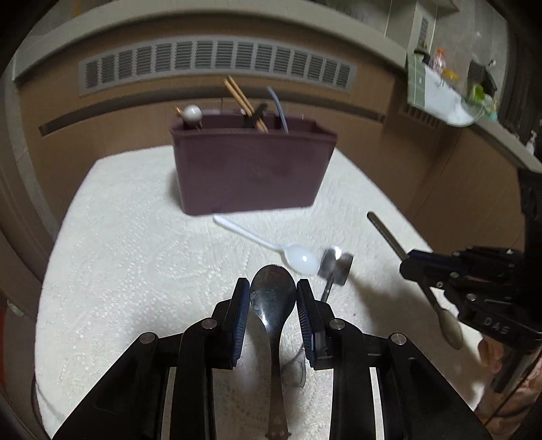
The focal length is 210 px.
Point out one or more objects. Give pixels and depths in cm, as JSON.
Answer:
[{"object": "blue handle", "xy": [277, 105], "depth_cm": 24.0}, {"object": "white plastic spoon", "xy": [301, 259], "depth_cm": 21.6}, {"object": "small steel shovel-shaped spoon", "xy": [335, 267], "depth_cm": 21.2}, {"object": "maroon utensil holder", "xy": [254, 169], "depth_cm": 21.6}]

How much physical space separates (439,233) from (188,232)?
94.8 centimetres

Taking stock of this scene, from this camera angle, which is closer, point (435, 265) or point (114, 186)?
point (435, 265)

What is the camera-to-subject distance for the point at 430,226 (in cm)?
73.5

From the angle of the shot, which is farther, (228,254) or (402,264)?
(228,254)

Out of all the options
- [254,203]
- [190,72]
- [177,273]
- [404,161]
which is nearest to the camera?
[177,273]

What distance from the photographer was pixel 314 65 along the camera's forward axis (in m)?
0.329

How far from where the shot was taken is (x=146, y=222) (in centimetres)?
21.9

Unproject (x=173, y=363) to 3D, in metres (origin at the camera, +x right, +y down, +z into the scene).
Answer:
(-0.037, 0.051, 0.061)

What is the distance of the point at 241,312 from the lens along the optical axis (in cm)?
9.1

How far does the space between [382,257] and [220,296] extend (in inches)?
7.95

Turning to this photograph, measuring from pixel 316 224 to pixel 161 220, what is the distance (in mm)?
194

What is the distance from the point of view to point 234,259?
20.7 cm

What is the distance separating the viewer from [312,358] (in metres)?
0.071

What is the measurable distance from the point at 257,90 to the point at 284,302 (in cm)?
40.0

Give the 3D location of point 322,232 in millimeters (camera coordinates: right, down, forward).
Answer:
(65, 4, 257)

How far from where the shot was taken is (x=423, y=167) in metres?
0.666

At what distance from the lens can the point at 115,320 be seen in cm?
13.4
